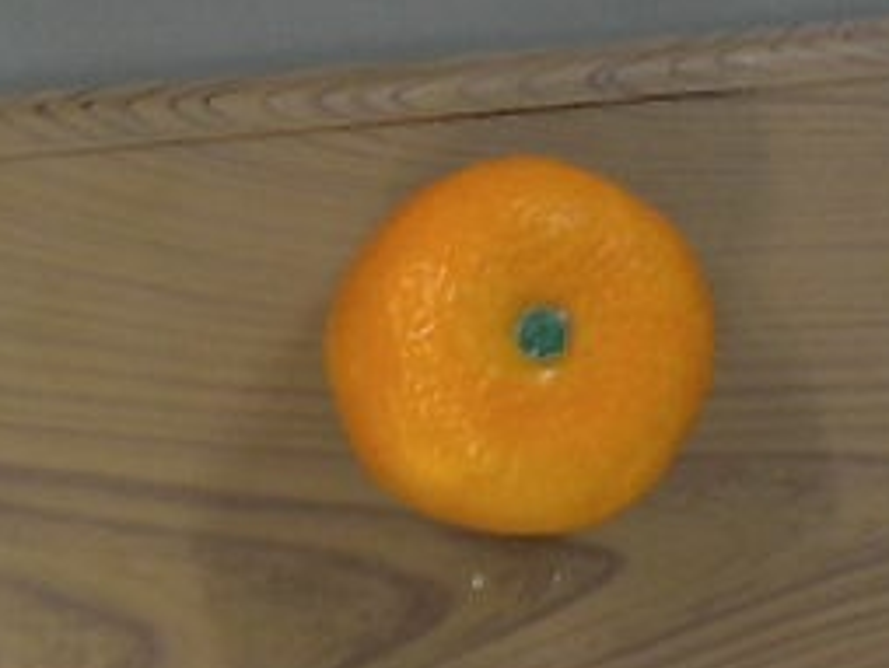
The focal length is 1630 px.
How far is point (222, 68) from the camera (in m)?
0.344
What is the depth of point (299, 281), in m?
0.332
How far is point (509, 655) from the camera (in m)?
0.332
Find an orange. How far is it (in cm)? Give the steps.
Pixel: (519, 323)
Edge pixels: (351, 264), (689, 433)
Size in pixels = sqrt((689 - 351)**2 + (433 - 264)**2) = 378 px
Real size ~ 6.8 cm
Depth = focal length * real size / size in pixels = 1630 * 6.8 / 378 = 29.3 cm
